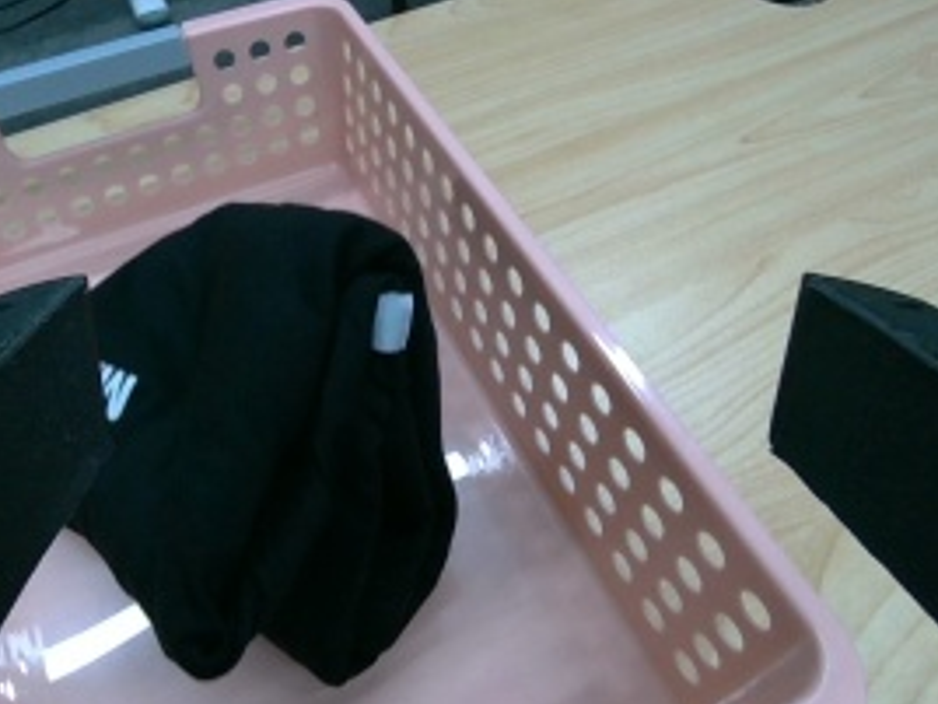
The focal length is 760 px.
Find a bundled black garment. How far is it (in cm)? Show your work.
Position in the image: (292, 425)
Edges: (258, 635), (280, 205)
Apparent size = √((280 - 258)² + (635 - 205)²) = 431 px
Physical size ≈ 11.0 cm
Depth = focal length × physical size / apparent size = 760 × 11.0 / 431 = 19.4 cm
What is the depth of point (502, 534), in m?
0.250
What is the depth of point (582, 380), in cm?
20.9
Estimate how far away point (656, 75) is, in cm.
40.3
